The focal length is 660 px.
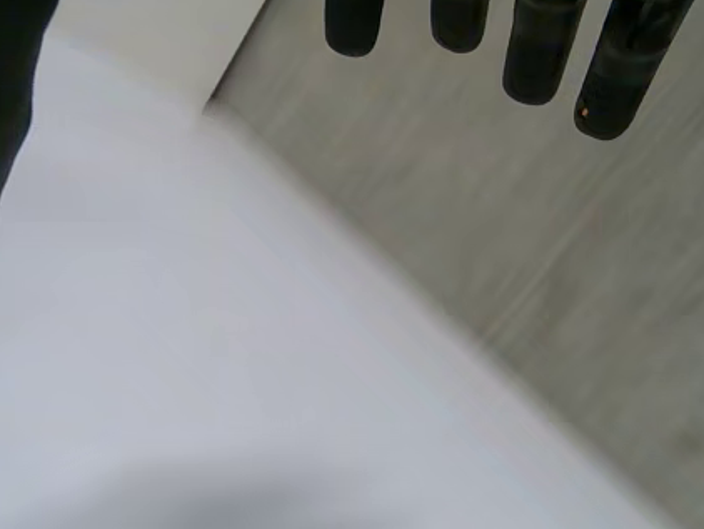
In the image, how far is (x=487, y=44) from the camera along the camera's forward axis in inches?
29.99

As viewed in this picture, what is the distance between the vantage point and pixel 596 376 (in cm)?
64.4

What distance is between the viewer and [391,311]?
0.647 m

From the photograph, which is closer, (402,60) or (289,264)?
(289,264)

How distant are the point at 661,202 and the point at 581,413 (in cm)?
21.6

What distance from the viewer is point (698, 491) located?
58.1 cm

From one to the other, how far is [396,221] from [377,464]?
0.469 m

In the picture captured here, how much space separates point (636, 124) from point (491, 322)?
0.246 m

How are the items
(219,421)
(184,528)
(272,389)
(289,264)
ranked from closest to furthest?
(184,528) → (219,421) → (272,389) → (289,264)

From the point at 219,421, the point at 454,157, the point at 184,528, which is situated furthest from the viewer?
the point at 454,157

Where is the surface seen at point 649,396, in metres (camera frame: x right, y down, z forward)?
(0.277, 0.123, 0.615)

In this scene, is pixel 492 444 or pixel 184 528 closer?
pixel 184 528

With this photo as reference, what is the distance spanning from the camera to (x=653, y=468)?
0.604 m

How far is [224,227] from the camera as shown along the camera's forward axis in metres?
0.549

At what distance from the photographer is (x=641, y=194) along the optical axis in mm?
645

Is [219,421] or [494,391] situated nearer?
[219,421]

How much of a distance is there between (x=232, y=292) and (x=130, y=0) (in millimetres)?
560

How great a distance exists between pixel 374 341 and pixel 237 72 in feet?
2.003

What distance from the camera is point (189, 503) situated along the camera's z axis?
249mm

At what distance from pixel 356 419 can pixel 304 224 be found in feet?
1.254

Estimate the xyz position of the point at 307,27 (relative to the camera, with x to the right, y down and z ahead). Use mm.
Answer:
(-62, -331, 927)

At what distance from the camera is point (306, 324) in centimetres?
47.3

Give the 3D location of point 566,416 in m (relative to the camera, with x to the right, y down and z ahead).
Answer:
(0.213, 0.151, 0.655)
